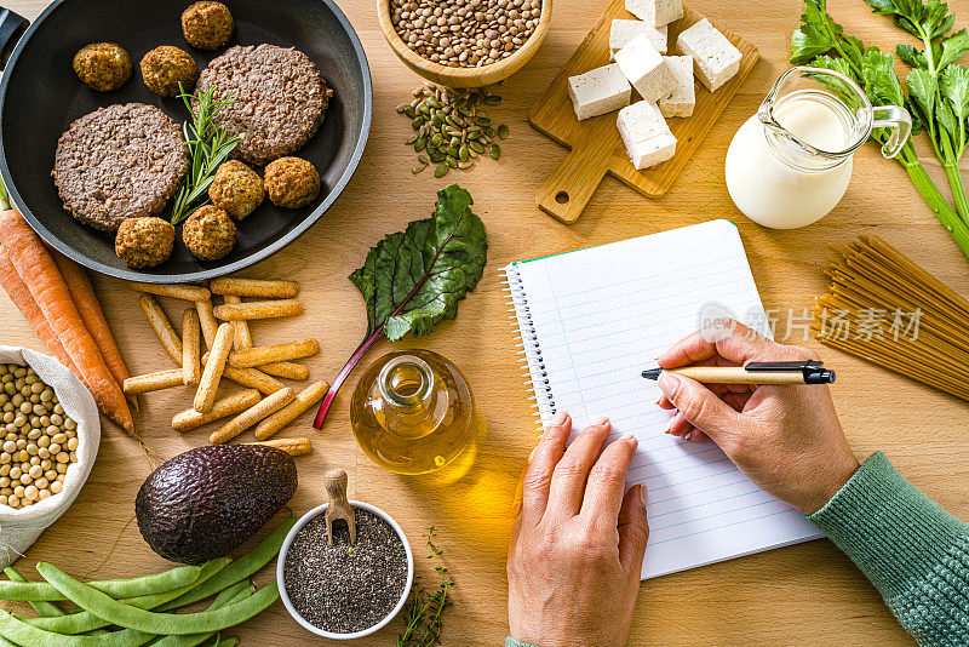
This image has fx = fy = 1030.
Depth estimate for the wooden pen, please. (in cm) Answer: Roughly 67 cm
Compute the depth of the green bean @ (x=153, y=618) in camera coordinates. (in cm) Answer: Roughly 72 cm
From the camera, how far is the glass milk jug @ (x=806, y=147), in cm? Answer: Roughly 69 cm
